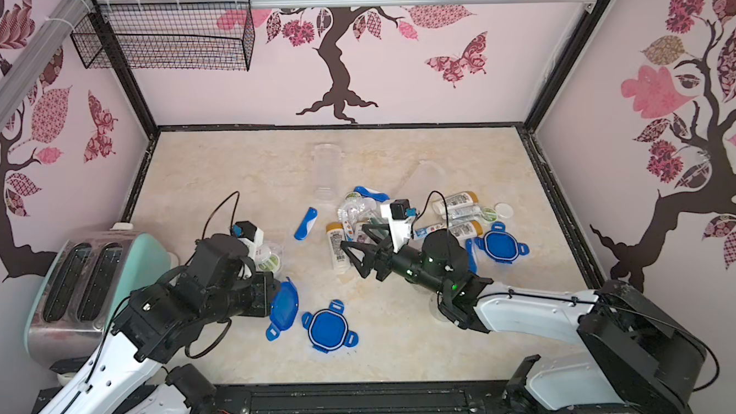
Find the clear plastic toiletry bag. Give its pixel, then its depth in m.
(355, 209), 1.020 m
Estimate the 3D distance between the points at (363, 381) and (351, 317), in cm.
12.6
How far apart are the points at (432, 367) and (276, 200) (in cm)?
53.4
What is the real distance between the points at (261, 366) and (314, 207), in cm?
39.4
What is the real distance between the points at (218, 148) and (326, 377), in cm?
70.1
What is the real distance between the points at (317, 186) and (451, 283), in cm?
51.2
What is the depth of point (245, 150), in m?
1.191
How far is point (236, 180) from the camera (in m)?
1.113
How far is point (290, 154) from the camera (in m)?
1.180
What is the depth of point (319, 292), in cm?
91.8
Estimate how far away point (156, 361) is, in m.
0.469
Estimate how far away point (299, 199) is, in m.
1.078
